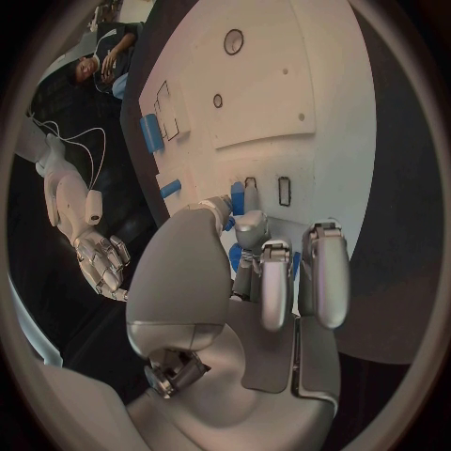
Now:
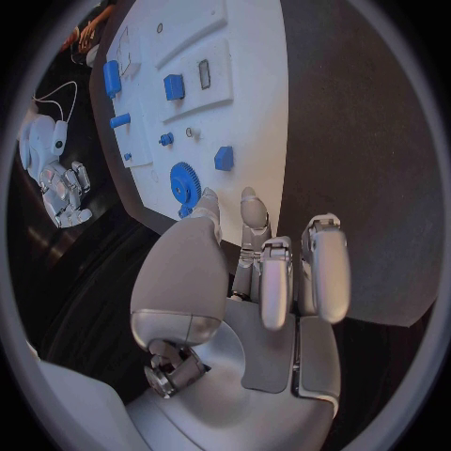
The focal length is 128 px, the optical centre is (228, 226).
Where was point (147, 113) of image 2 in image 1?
[201, 186]
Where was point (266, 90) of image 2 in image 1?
[342, 223]
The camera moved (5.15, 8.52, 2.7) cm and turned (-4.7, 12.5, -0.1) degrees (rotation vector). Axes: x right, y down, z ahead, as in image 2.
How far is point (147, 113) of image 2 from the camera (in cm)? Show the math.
In image 1: (201, 186)
Lens distortion: too large to triangulate
Depth by eye ≈ 15.9 cm
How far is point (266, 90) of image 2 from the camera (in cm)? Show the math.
In image 1: (342, 223)
Lens distortion: too large to triangulate
Depth by eye ≈ 8.5 cm
